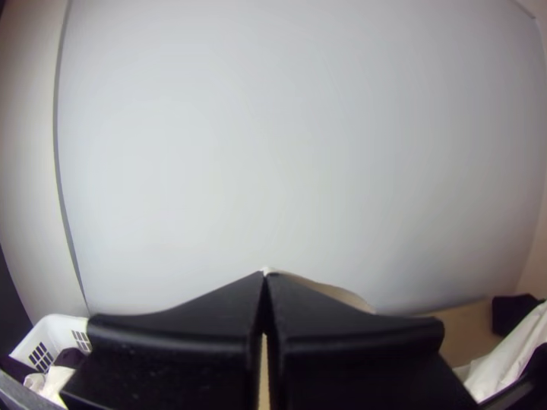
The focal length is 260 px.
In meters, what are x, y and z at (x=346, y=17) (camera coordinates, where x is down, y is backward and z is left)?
(-0.495, -0.541, -0.198)

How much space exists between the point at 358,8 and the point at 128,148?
2.394 ft

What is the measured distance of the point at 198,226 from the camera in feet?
2.182

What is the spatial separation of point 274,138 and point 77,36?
72.6 centimetres

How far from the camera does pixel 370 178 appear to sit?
25.24 inches

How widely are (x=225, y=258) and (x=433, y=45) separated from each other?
865mm

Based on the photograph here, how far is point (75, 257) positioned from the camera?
0.698m

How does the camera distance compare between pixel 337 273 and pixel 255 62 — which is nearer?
pixel 255 62

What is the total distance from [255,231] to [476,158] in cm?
72.3

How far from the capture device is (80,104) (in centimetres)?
57.3

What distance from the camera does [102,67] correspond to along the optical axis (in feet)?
1.816

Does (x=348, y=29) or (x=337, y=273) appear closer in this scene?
(x=348, y=29)

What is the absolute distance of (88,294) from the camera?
737mm

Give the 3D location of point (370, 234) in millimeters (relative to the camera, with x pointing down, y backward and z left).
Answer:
(81, -679, -265)

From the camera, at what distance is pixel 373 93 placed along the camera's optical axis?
23.24 inches

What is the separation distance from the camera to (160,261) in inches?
27.25

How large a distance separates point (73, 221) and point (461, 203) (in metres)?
1.234

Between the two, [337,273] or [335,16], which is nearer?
[335,16]

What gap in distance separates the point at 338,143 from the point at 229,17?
0.433m

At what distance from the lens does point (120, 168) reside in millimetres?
624

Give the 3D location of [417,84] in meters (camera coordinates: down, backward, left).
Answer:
(-0.329, -0.583, -0.395)
